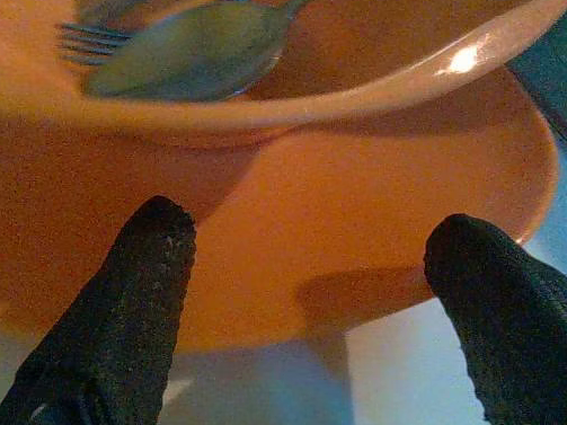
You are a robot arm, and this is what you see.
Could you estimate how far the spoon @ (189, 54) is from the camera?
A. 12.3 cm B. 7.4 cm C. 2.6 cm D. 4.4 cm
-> A
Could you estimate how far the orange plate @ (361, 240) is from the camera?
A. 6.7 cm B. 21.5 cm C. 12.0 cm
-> C
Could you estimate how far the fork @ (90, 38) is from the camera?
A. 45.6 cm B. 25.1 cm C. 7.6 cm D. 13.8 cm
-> D
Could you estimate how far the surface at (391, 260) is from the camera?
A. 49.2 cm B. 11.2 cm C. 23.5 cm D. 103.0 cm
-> B
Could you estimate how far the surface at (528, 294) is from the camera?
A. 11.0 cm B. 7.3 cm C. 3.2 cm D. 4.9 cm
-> B
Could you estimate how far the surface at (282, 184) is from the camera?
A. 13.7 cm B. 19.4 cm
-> A
